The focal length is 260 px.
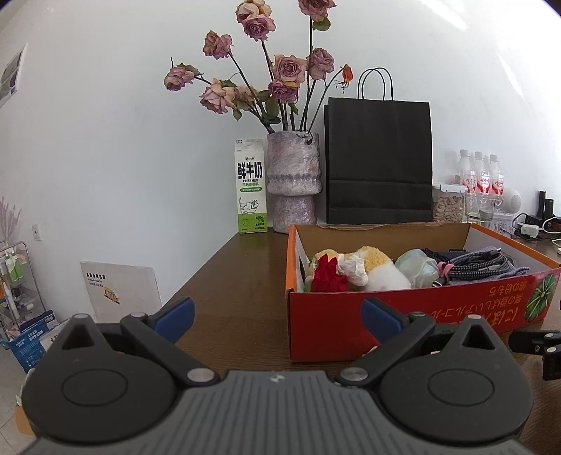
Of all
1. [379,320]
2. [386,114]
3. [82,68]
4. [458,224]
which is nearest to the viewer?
[379,320]

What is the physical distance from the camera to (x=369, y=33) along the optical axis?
0.551m

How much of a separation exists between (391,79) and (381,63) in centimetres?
5.5

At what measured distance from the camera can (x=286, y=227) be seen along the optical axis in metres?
0.621

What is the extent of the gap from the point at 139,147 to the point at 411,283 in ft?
2.709

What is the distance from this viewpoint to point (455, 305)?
17.6cm

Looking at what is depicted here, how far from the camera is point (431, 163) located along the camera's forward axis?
0.520m

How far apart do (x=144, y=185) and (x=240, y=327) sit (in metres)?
0.680

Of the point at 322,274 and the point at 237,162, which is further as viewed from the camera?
the point at 237,162

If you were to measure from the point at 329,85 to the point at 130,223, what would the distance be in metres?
0.759

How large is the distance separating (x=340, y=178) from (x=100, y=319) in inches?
45.38

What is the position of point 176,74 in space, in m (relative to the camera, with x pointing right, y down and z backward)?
(-0.222, -0.350, -0.462)

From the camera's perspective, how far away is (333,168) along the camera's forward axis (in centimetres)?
57.0

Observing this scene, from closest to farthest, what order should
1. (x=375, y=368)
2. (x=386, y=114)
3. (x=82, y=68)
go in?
(x=375, y=368) → (x=386, y=114) → (x=82, y=68)

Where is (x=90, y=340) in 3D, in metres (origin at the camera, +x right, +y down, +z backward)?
(-0.065, 0.037, -0.068)

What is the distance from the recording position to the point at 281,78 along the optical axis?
0.442 m

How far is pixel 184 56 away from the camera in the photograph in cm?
63.1

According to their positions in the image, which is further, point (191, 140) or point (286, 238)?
point (191, 140)

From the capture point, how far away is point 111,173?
763 millimetres

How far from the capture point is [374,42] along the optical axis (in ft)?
1.830

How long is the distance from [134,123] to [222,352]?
795 millimetres

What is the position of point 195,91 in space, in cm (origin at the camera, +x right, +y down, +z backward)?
(-24.3, -42.2, -66.1)

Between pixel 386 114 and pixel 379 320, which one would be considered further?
pixel 386 114
